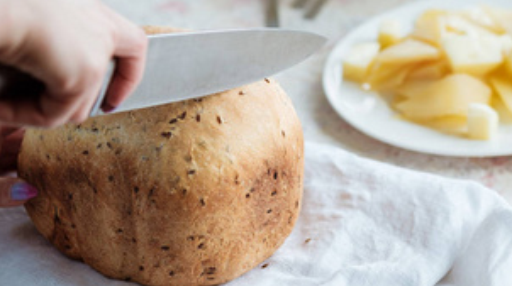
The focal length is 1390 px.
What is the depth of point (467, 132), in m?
0.864
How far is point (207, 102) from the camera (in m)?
0.757
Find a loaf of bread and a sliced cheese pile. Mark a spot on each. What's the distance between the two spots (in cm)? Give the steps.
Loaf of bread: at (172, 188), depth ≈ 73.7 cm
Sliced cheese pile: at (478, 68), depth ≈ 88.1 cm
Gap across the image ≈ 19.1 cm
Depth gap = 88.1 - 73.7 = 14.4 cm
Total distance = √(gap across the image² + depth gap²) = √(19.1² + 14.4²) = 23.9 cm
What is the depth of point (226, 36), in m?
0.751
